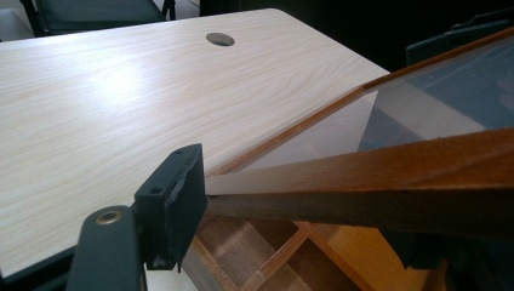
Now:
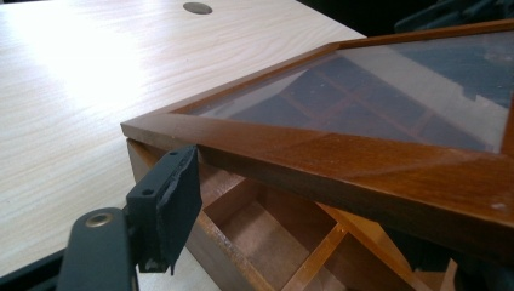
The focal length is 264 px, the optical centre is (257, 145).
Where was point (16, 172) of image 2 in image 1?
[46, 231]
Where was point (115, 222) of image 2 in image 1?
on the gripper
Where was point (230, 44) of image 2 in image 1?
[253, 80]
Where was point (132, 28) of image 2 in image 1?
[157, 63]
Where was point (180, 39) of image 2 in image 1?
[204, 75]
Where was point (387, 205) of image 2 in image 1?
on the gripper
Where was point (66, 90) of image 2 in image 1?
[94, 134]
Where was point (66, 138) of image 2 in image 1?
[94, 191]
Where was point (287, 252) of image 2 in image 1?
out of view
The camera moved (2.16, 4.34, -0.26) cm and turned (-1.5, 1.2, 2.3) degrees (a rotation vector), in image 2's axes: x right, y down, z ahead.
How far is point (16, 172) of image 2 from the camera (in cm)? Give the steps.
Match in image 1: (46, 231)
Lens distortion: small
Corrected for the turn = (46, 231) rotated by (1.5, -1.2, -2.3) degrees = (42, 233)
Parallax in y = 233 - 172 = 61 px
Pixels from centre = 233 - 145 = 88 px
Depth = (focal length * move down - pixels from centre * move ahead) / parallax = (264 * 4.34 - 88 * (-0.26)) / 61 = (1145.76 - (-22.88)) / 61 = 1168.64 / 61 = 19.2 cm
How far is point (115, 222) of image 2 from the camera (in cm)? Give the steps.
Match in image 1: it moves with the camera, so can't triangulate
Depth: about 6.3 cm
